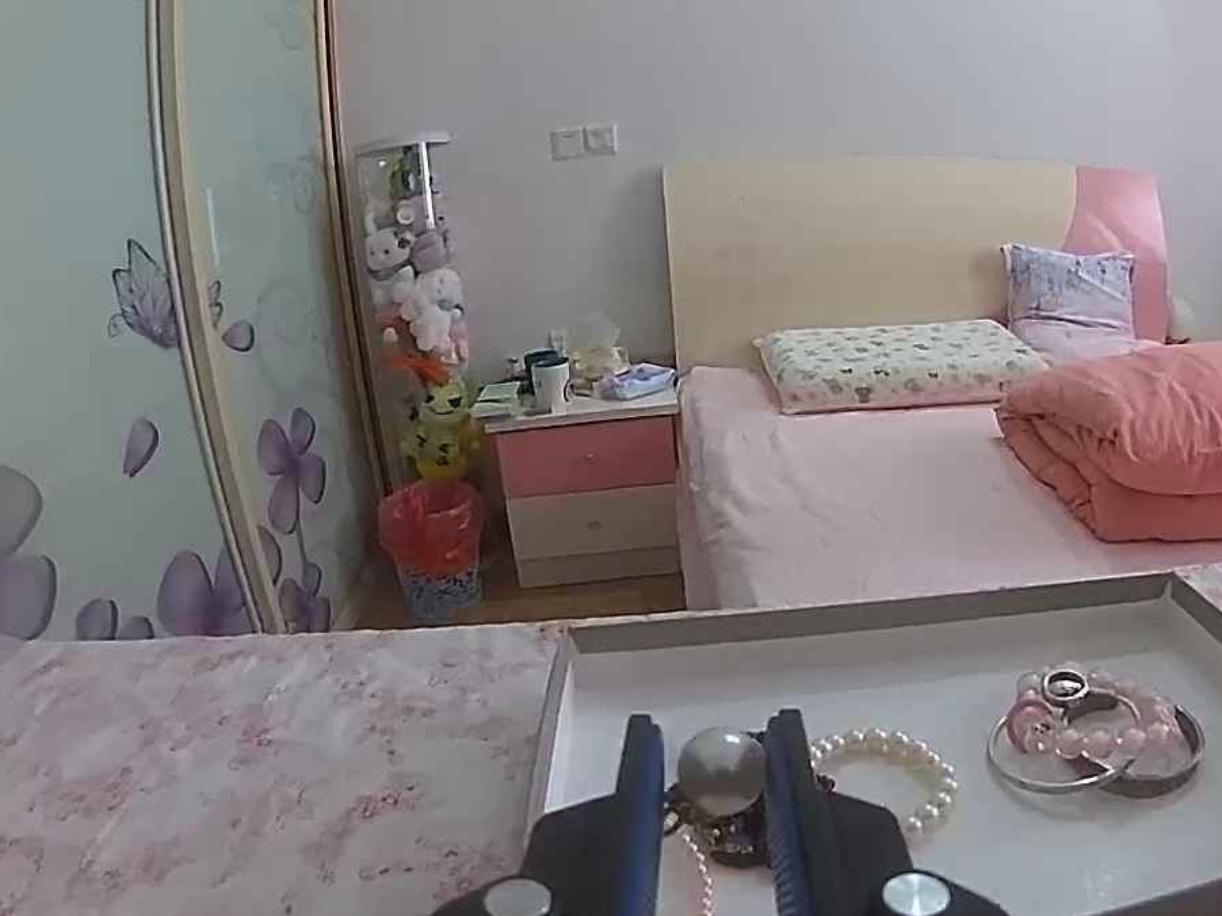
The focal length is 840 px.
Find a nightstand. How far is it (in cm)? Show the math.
Location: (585, 476)
Edge pixels: (579, 396), (597, 579)
Span in the image = sqrt((597 - 579)^2 + (579 - 396)^2) = 184 px
Real span: about 46.3 cm
Distance from the camera = focal length * real span / span in the image = 840 * 46.3 / 184 = 211.4 cm
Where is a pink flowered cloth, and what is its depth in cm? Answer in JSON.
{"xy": [119, 817], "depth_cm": 30.3}
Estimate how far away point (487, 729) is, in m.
0.377
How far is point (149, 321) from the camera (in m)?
1.151
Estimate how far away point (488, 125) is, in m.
1.970
